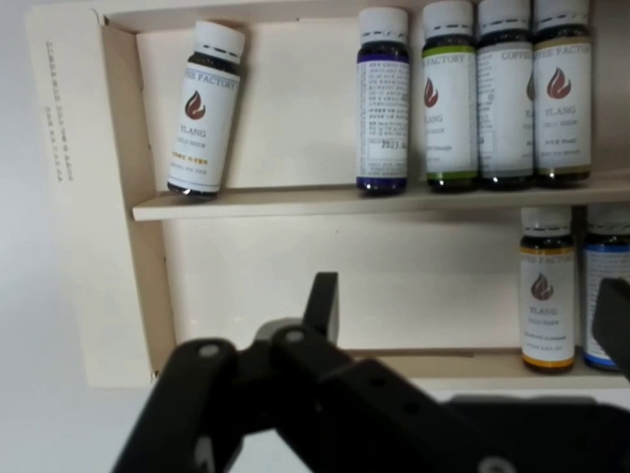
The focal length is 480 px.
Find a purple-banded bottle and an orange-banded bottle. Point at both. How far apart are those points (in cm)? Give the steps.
Purple-banded bottle: pixel (382, 119), depth ~ 21.1 cm
Orange-banded bottle: pixel (547, 309), depth ~ 22.0 cm
Difference in the image plane ~ 11.3 cm
Depth difference = 22.0 - 21.1 = 0.9 cm
Total distance = sqrt(difference in the image plane**2 + depth difference**2) = sqrt(11.3**2 + 0.9**2) = 11.3 cm
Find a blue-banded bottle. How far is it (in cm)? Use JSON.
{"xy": [613, 263], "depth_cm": 21.3}
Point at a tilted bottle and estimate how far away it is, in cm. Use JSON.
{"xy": [205, 112], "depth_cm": 21.7}
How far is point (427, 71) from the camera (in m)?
0.209
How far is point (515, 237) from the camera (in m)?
0.236
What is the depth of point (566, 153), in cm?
20.7
